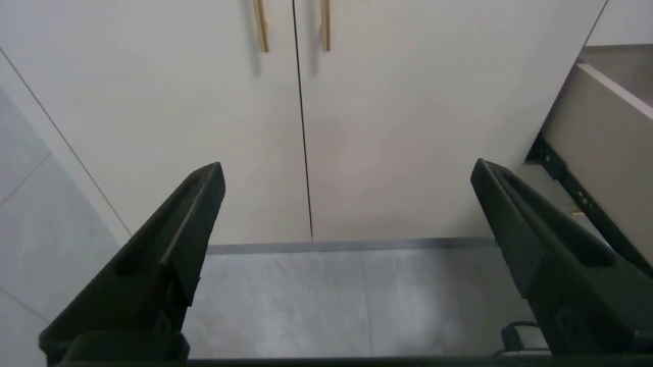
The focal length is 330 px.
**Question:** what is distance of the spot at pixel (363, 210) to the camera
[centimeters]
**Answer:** about 71.1 cm

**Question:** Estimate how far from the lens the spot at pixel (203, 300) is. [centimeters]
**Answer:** about 80.4 cm

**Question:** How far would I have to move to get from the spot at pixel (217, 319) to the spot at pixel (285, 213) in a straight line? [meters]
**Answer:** about 0.308 m

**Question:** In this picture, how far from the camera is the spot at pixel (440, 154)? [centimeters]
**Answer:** about 61.0 cm

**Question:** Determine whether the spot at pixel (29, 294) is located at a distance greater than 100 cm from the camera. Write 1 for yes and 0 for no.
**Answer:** 0

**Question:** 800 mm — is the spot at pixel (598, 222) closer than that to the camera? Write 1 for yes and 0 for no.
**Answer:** 1

